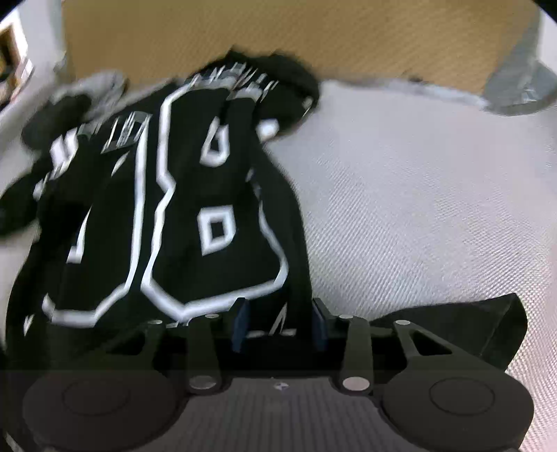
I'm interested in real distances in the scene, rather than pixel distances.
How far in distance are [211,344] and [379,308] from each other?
4.51 inches

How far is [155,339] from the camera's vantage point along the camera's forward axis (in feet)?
0.222

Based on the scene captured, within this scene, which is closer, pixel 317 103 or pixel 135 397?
pixel 135 397

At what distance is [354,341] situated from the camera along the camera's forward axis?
7.1 cm

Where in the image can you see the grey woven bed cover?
(418, 209)

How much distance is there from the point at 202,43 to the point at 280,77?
225mm

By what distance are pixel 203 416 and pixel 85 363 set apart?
38 millimetres

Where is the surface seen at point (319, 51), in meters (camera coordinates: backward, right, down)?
(-0.310, 0.056, -0.295)

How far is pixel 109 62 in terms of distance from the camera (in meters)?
0.375

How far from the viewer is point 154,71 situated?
1.264 ft

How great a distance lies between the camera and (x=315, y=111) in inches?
10.76

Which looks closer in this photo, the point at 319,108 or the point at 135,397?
the point at 135,397

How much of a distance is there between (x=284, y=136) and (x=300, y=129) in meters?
0.020

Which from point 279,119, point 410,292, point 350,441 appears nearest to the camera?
point 350,441

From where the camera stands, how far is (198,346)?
0.216ft

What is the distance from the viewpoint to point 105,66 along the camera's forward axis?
1.255 feet

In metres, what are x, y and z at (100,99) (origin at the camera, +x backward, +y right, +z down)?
(-0.407, -0.414, -0.331)

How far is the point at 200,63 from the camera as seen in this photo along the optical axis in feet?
1.175

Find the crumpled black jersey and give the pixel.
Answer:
[195, 209]
